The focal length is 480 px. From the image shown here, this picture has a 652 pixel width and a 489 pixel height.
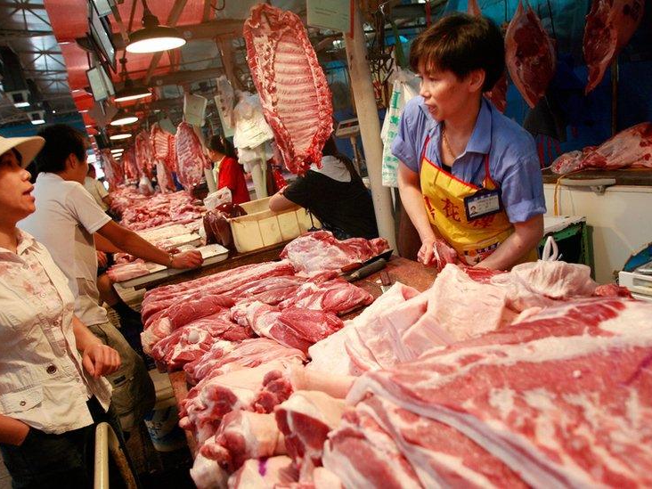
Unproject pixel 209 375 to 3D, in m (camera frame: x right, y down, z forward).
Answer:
(-0.52, 0.59, 2.14)

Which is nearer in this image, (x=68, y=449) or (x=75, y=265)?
(x=68, y=449)

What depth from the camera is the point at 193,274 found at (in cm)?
435

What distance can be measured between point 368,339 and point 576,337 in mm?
751

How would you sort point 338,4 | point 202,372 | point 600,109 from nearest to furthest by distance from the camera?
point 202,372 → point 338,4 → point 600,109

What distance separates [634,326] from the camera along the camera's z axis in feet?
3.75

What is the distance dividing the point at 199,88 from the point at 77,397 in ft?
45.3

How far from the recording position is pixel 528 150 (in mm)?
2566

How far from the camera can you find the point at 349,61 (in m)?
3.97

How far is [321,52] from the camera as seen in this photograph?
7.60m

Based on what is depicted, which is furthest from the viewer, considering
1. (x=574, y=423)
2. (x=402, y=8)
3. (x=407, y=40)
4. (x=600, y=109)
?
(x=407, y=40)

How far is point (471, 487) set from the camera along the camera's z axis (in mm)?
884

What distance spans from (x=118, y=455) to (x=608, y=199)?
4.33 metres

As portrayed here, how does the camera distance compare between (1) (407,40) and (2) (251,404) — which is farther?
(1) (407,40)

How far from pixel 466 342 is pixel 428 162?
5.92 ft

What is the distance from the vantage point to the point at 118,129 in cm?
1433

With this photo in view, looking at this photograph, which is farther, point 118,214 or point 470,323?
point 118,214

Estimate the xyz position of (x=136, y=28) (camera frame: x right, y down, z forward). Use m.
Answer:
(-2.33, -2.67, 5.89)

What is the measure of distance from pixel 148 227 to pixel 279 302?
230 inches

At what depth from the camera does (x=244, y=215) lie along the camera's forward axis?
15.5 feet

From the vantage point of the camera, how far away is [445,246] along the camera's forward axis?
2.71 metres

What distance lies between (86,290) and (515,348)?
3338mm

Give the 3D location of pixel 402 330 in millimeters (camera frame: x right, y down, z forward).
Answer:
(264, 299, 1645)
